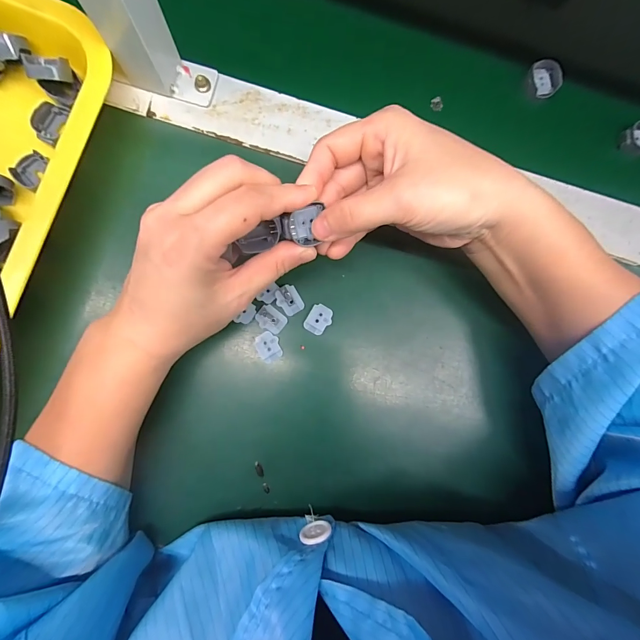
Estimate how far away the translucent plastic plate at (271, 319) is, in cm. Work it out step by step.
Edges: (258, 310), (282, 329)
Actual size ≈ 2.2 cm
Apparent size = √((282 − 258)² + (329 − 310)²) = 31 px
Focal length ≈ 340 px
Depth = focal length × actual size / apparent size = 340 × 2.2 / 31 = 24.1 cm
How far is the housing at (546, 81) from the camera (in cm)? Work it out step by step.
Edges: (546, 59), (546, 99)
Actual size ≈ 3.4 cm
Apparent size = 99 − 59 = 40 px
Depth = focal length × actual size / apparent size = 340 × 3.4 / 40 = 28.9 cm
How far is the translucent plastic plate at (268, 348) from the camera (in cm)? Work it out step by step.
Edges: (264, 331), (273, 361)
Actual size ≈ 2.2 cm
Apparent size = √((273 − 264)² + (361 − 331)²) = 31 px
Depth = focal length × actual size / apparent size = 340 × 2.2 / 31 = 24.1 cm
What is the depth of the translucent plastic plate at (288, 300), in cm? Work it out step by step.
Edges: (280, 287), (296, 313)
Actual size ≈ 2.3 cm
Apparent size = √((296 − 280)² + (313 − 287)²) = 31 px
Depth = focal length × actual size / apparent size = 340 × 2.3 / 31 = 25.2 cm
